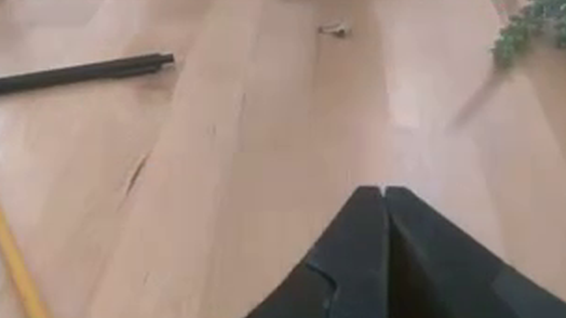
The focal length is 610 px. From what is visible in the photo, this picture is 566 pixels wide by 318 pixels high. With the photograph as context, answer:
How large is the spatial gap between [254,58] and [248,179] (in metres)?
0.13

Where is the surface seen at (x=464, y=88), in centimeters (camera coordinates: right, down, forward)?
(11.8, -4.6, 38.9)

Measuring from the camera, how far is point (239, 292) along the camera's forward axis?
276mm

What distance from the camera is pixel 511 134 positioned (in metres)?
0.35

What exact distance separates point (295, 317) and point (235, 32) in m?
0.42

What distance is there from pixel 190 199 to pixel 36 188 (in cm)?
8.8

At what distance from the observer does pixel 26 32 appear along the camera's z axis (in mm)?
488

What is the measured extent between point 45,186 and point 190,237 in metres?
0.10

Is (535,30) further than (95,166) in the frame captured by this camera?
Yes

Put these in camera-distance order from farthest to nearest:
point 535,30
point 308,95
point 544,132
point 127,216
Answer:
point 535,30, point 308,95, point 544,132, point 127,216

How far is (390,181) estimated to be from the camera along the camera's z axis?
1.068ft

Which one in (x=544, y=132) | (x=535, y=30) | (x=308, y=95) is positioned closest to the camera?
(x=544, y=132)

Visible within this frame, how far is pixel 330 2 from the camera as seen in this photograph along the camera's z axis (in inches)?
19.55

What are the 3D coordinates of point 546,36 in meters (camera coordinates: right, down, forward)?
(0.193, -0.090, 0.432)

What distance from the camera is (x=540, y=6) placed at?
1.420 feet

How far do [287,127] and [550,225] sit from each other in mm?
158

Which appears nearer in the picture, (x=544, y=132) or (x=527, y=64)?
(x=544, y=132)

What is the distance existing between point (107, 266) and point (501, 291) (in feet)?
0.82

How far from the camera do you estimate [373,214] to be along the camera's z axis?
0.314 ft

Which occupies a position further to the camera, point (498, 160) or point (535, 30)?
point (535, 30)

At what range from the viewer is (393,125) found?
0.36m

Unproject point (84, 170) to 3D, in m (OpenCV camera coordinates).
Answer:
(-0.111, 0.006, 0.351)

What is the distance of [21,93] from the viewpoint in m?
0.42
